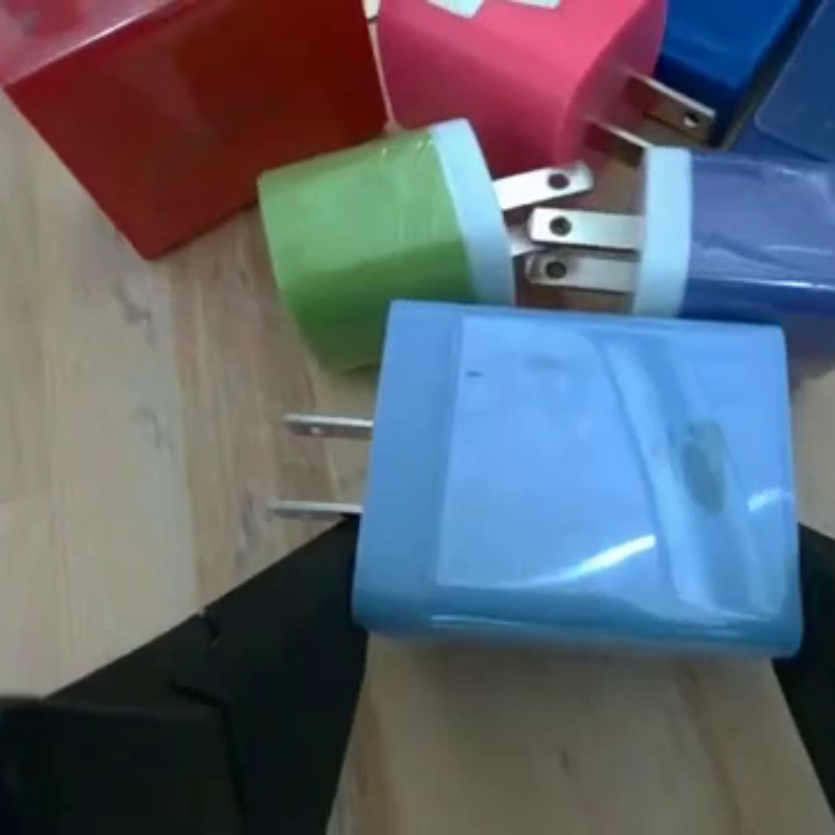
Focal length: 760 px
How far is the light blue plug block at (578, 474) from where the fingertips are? 21 millimeters
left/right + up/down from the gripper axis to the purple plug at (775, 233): Right: 29 millimeters, up: 44 millimeters
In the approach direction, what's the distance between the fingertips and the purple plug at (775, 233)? 10 millimeters
